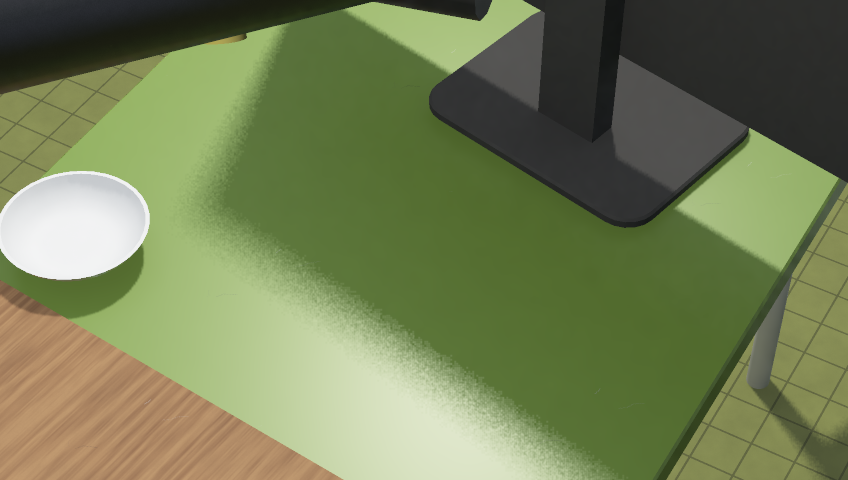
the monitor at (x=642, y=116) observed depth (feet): 5
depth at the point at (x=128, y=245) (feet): 5
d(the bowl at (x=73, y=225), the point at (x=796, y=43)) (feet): 2
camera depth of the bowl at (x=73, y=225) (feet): 5
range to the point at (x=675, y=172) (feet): 5
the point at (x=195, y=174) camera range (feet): 5
